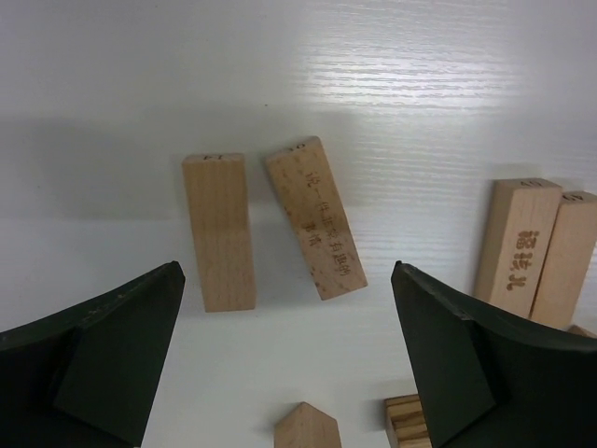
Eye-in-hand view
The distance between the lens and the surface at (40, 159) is 15.6 centimeters.
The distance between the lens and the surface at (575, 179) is 17.9 centimeters.
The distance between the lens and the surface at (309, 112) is 15.7 centimeters.
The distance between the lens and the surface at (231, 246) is 16.5 centimeters.
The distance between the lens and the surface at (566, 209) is 17.0 centimeters.
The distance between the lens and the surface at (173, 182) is 16.5 centimeters.
